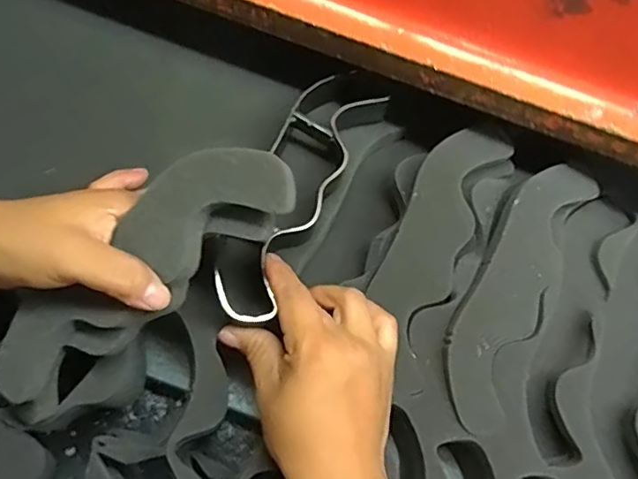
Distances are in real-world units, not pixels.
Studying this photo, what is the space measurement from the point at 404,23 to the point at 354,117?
0.256 ft

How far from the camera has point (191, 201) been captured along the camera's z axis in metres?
0.294

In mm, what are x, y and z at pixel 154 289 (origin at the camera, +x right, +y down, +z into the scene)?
(-88, 27, 294)

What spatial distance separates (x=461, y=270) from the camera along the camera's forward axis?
1.257ft

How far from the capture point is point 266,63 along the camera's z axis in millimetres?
515

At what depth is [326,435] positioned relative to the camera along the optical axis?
29.1cm

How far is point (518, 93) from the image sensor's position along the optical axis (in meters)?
0.358

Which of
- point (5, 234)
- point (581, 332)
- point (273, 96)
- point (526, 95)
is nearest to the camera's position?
point (5, 234)

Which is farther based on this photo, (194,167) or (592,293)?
(592,293)

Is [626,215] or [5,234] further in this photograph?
[626,215]

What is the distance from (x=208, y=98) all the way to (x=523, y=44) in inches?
9.59

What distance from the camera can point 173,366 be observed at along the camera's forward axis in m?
0.405

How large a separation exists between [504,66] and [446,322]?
172mm

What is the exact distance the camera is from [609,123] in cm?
35.7

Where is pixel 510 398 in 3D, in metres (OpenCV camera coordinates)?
(0.123, 0.102, 0.356)

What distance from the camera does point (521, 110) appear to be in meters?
0.367

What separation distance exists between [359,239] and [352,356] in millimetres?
156

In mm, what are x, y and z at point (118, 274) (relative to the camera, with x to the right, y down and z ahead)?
(-102, 18, 281)

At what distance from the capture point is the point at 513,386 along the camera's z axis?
35.8 cm

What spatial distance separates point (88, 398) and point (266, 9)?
10.74 inches

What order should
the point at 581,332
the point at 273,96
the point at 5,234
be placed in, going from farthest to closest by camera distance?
the point at 273,96
the point at 581,332
the point at 5,234

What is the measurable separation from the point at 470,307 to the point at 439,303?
2.1 cm
